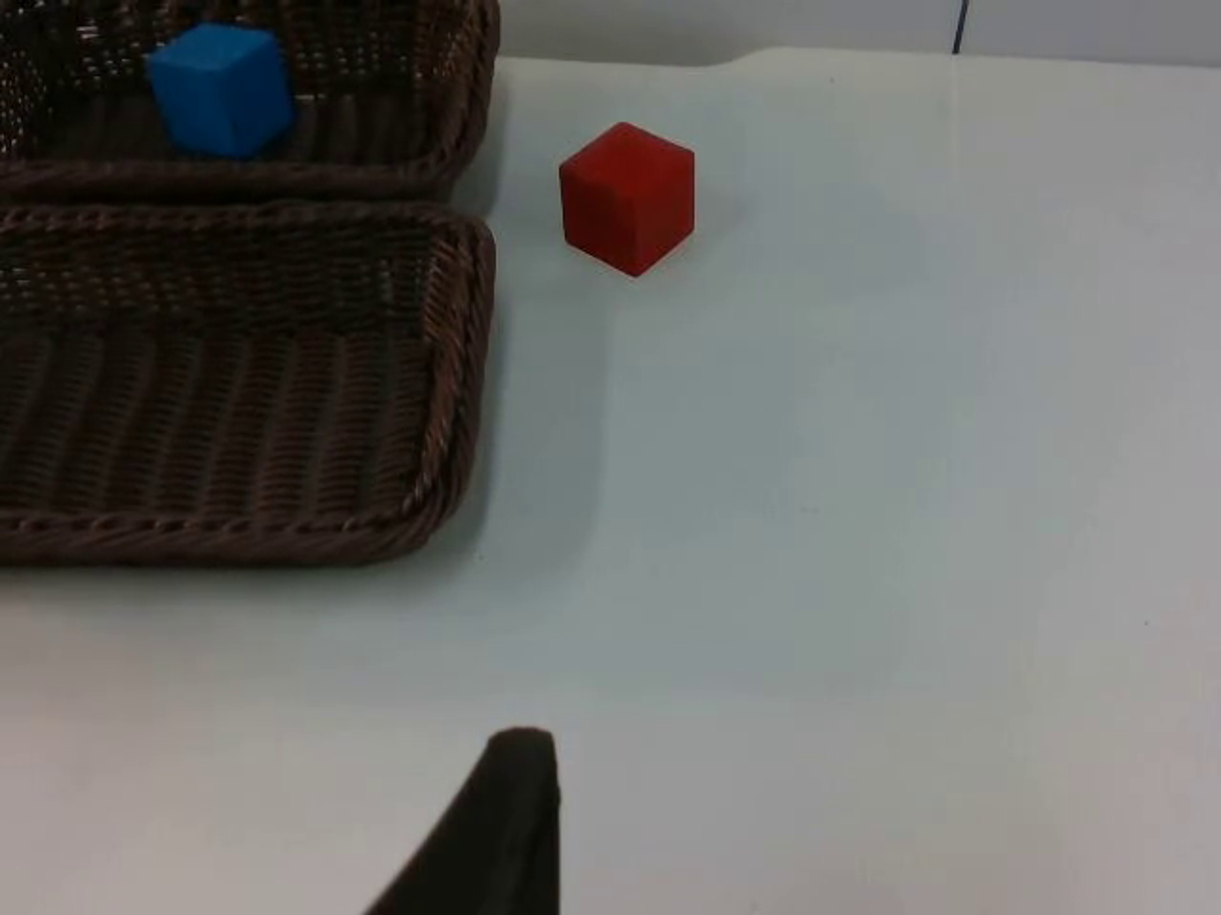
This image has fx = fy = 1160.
Operator: Can you tell whether the red cube at (630, 185) is broader than 100 millimetres? True or false?
Robot: False.
Operator: What distance is there between the basket at (239, 386) and the red cube at (630, 185)? No need to be exact.
Robot: ~207 millimetres.
